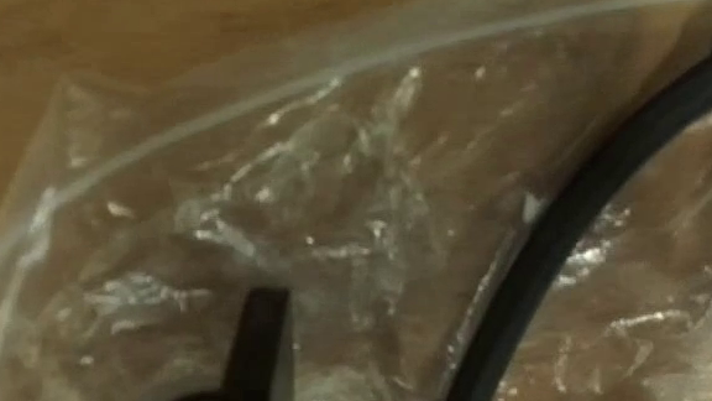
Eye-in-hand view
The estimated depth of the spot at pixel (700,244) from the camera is 177 millimetres.
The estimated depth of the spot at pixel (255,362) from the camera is 129 millimetres.
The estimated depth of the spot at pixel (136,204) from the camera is 150 millimetres.
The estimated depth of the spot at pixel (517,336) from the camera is 172 millimetres.
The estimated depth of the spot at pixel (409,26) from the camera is 144 millimetres.
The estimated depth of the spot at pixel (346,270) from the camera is 164 millimetres.
